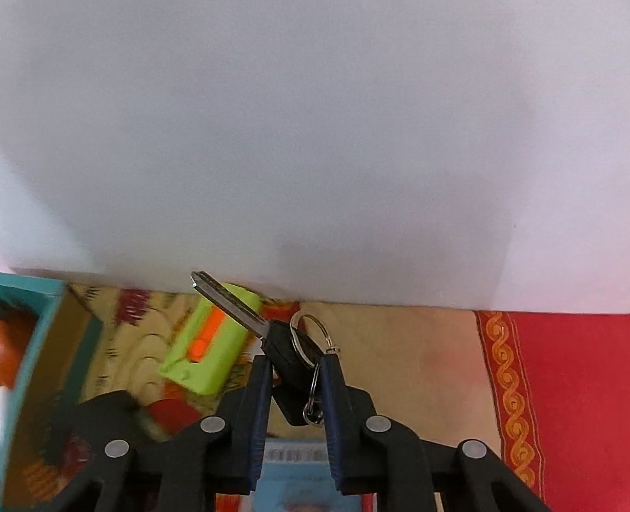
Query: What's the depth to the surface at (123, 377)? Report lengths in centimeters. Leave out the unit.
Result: 17.3
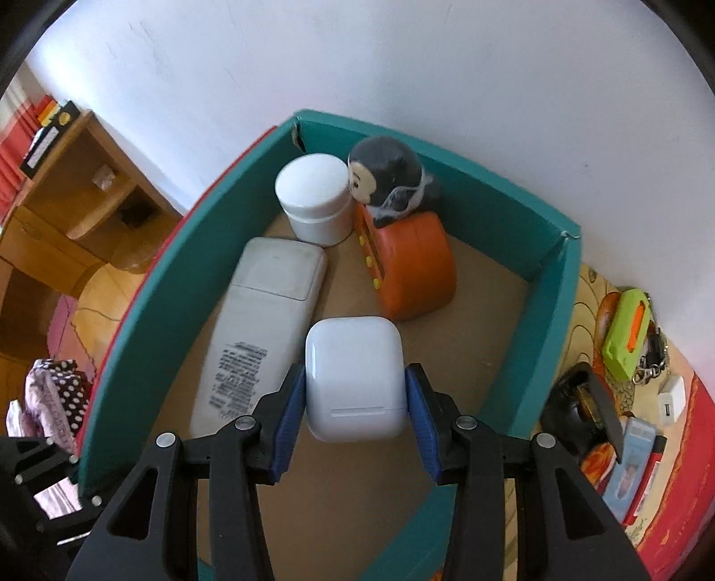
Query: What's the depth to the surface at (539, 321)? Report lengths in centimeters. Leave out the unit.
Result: 11.4
